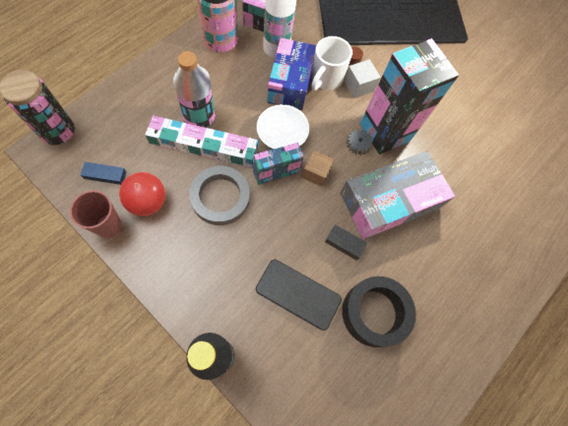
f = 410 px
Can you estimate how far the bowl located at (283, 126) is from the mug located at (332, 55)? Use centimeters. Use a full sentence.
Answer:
Going straight from the mug located at (332, 55) to the bowl located at (283, 126) covers 19.5 centimetres.
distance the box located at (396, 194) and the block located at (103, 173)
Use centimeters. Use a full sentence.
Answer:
The direct distance between the box located at (396, 194) and the block located at (103, 173) works out to 53.9 centimetres.
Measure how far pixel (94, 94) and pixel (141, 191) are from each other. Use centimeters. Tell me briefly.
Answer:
The straight-line distance between pixel (94, 94) and pixel (141, 191) is 28.9 centimetres.
